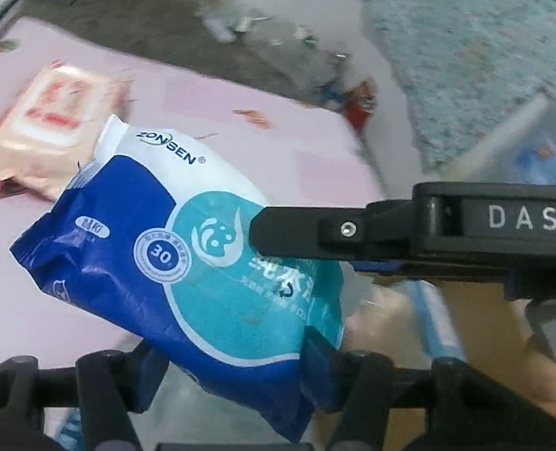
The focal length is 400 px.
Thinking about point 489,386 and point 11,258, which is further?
point 11,258

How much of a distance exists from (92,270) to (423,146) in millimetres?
1361

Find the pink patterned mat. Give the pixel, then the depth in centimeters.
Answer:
[274,154], 55.6 centimeters

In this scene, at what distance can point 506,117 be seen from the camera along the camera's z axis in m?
1.005

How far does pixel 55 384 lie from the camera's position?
81 millimetres

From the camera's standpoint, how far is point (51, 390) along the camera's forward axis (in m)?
0.080

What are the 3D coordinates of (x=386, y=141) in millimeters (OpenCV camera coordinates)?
(439, -336, 1541)

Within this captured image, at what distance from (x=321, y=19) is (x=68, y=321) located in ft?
6.583

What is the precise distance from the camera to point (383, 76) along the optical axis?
5.243ft

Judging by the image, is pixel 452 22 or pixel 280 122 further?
pixel 452 22

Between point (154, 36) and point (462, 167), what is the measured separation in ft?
4.278

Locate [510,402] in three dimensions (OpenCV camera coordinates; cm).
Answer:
(5.3, 3.8, 7.2)

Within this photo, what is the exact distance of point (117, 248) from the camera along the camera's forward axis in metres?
0.117

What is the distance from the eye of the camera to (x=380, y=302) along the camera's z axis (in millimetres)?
433

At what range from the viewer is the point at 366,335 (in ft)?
1.324

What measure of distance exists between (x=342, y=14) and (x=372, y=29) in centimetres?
25.7

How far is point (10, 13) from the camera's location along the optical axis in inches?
16.78

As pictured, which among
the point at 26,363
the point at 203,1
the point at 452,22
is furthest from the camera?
the point at 203,1
